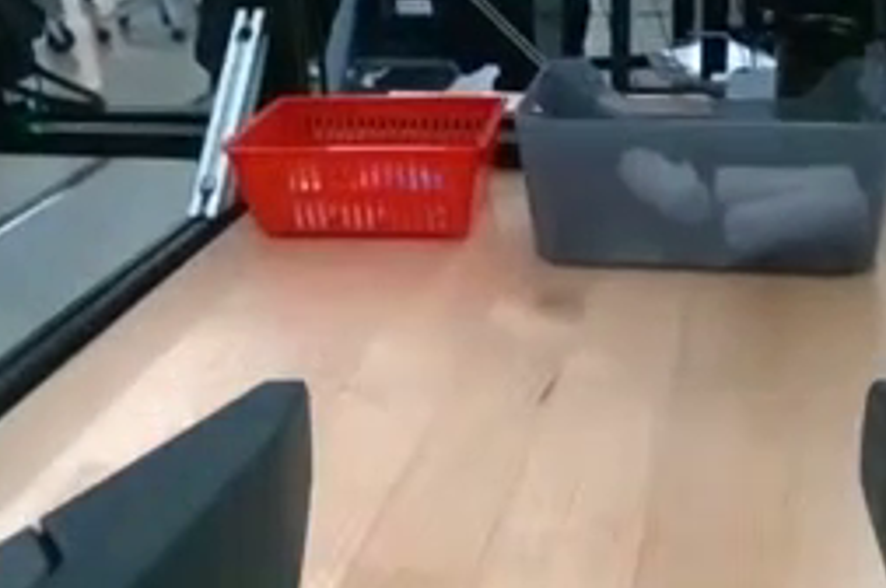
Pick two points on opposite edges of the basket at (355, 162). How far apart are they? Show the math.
Actual size ≈ 14.0 cm
Edge pixels: (236, 166), (488, 166)
Apparent size = 488 − 236 = 252 px
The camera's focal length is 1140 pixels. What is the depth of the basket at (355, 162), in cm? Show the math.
Distance from the camera = focal length × actual size / apparent size = 1140 × 14.0 / 252 = 63.3 cm
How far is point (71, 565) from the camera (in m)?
0.069
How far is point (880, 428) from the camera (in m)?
0.105
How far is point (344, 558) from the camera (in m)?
0.384
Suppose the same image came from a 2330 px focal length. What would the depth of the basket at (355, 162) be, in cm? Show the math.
Distance from the camera = focal length × actual size / apparent size = 2330 × 14.0 / 252 = 129.4 cm
